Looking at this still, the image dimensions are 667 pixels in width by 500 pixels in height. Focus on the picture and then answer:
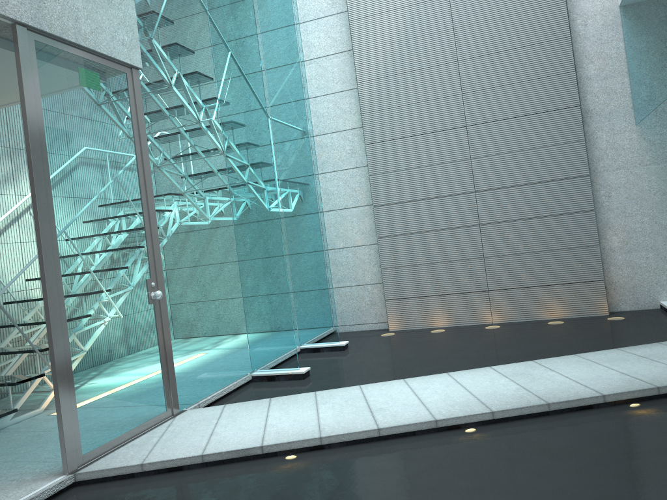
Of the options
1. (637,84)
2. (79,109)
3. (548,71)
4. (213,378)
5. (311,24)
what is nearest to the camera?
(79,109)

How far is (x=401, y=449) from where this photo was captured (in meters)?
2.53

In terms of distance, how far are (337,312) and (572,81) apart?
315cm

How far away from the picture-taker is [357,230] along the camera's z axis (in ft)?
19.6

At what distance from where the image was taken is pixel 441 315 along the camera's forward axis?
5516mm

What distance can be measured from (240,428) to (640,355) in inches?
91.0

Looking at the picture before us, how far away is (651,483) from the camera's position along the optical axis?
1936 mm

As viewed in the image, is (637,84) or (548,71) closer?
(637,84)

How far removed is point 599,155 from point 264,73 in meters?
3.12

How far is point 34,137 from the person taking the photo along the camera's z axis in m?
2.62

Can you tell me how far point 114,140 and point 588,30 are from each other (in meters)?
4.29

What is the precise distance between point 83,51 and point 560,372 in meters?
3.10

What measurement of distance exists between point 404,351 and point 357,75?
278 cm

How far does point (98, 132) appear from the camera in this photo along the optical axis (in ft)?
9.99

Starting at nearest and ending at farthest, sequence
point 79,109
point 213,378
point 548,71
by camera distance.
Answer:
1. point 79,109
2. point 213,378
3. point 548,71

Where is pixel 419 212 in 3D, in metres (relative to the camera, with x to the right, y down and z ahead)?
(0.83, -0.17, 5.58)

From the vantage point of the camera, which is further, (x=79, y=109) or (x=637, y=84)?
(x=637, y=84)

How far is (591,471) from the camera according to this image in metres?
2.08

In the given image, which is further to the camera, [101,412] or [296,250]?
[296,250]

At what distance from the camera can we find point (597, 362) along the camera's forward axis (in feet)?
10.9

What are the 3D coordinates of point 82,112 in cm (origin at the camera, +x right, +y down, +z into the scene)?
(-128, -60, 295)

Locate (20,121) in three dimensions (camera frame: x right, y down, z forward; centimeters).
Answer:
(-272, -94, 501)

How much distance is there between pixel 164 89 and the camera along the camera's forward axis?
3.67m
